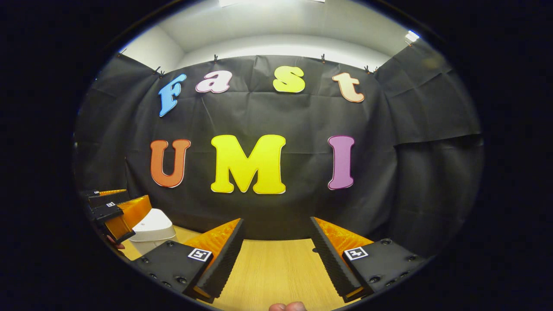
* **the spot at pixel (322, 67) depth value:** 74.8cm.
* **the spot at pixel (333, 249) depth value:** 7.5cm.
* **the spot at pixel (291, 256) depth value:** 51.8cm.
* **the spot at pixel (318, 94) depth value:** 70.3cm.
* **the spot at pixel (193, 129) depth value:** 60.4cm.
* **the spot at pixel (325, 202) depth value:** 64.3cm.
